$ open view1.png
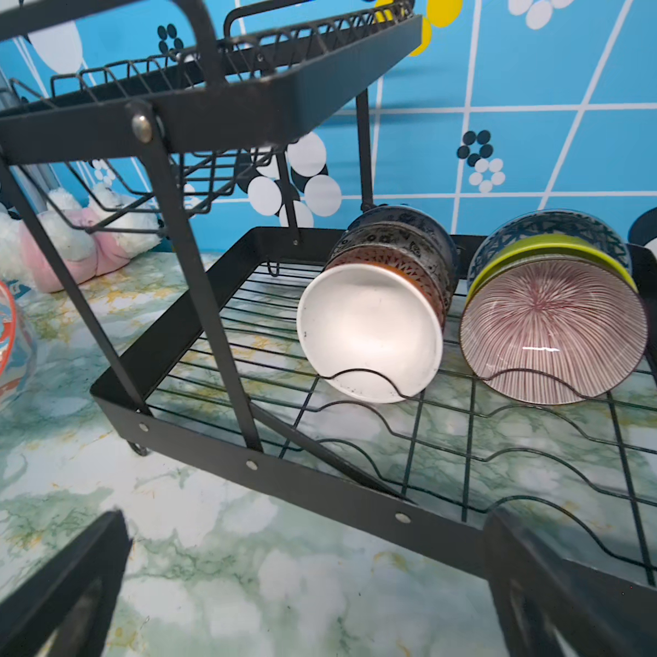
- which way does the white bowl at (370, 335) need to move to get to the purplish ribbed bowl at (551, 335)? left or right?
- Right.
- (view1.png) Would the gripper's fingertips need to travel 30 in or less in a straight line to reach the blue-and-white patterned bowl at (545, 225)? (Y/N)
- Y.
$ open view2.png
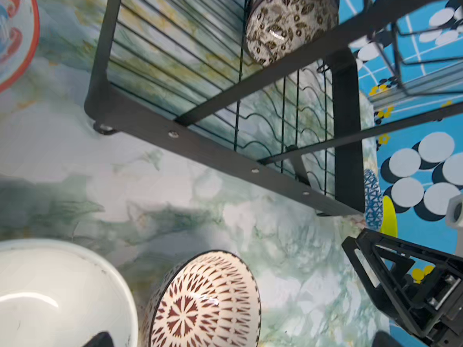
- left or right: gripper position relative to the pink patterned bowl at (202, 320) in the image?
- Right.
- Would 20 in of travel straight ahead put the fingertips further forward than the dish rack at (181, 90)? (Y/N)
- Y.
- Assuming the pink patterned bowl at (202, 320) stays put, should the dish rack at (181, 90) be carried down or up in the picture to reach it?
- Down.
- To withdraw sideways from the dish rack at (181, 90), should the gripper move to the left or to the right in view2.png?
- Right.
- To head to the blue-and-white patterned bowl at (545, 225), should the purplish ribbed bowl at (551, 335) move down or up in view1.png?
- Up.
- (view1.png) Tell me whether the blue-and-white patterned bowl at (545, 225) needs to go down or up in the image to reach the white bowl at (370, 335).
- Down.
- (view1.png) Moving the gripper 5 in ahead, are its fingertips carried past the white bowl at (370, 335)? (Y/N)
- N.
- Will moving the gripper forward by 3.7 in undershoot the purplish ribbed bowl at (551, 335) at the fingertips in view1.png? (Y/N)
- Y.
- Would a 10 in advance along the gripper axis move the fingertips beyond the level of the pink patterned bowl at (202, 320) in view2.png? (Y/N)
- Y.
